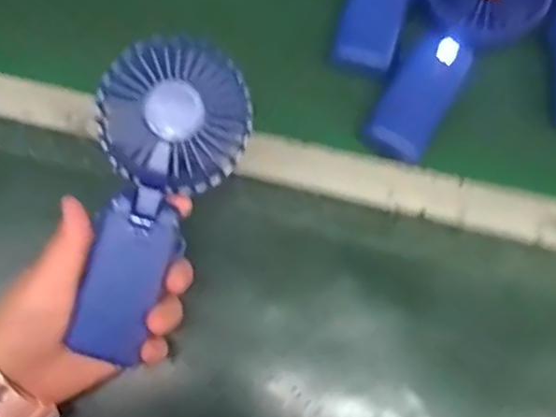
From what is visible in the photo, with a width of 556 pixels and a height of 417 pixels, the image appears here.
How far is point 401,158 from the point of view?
45.4 cm

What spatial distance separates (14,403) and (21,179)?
0.505 ft

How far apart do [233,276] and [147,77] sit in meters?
0.149

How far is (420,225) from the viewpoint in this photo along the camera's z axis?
1.465ft

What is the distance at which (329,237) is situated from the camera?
43.3 cm

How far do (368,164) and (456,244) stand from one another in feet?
0.263

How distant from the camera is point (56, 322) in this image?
0.339 meters

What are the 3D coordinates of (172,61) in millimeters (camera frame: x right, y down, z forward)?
(-56, -77, 329)

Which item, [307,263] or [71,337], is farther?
[307,263]

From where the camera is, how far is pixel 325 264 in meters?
0.428

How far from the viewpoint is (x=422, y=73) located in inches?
18.07

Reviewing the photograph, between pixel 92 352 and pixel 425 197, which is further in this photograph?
pixel 425 197

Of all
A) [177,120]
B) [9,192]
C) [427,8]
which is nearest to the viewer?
[177,120]

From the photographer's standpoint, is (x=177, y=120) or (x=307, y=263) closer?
(x=177, y=120)

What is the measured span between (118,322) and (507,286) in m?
0.258

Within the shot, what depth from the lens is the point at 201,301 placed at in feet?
1.364

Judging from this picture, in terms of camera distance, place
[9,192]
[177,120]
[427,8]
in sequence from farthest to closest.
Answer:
[427,8], [9,192], [177,120]

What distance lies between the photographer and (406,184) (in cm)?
45.4

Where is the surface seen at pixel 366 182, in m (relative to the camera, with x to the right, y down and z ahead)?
(0.060, -0.018, 0.452)

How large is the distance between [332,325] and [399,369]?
0.164ft

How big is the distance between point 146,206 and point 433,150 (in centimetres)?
21.4

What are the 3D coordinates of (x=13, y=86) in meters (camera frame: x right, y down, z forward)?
(-0.186, -0.085, 0.430)

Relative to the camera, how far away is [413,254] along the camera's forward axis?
1.436ft
